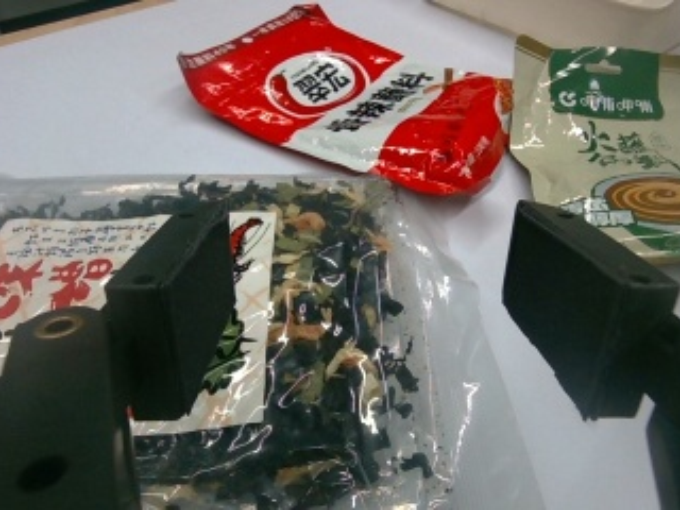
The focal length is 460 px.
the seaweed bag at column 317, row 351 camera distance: 0.160 m.
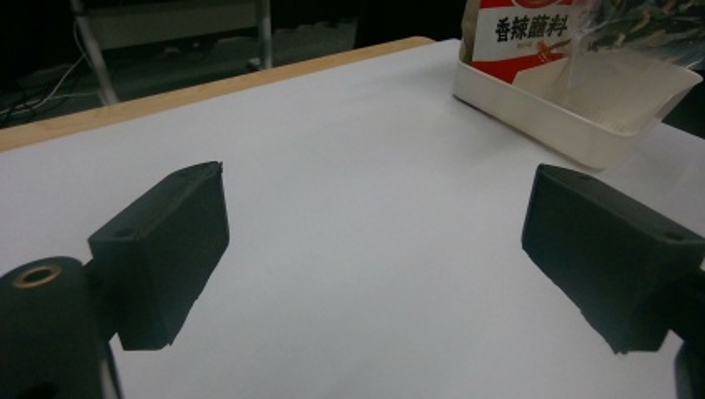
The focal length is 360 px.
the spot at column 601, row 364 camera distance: 0.231 m.
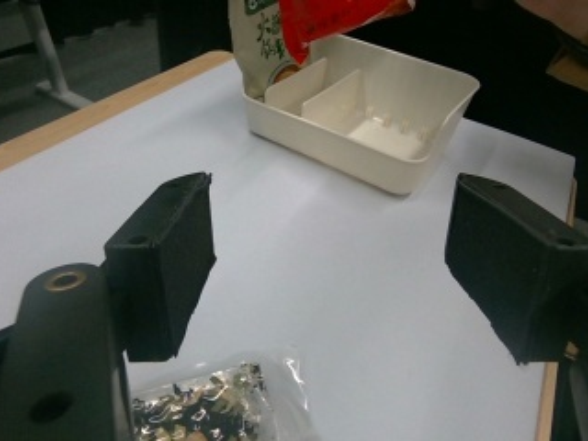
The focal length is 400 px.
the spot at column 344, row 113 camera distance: 0.504 m.
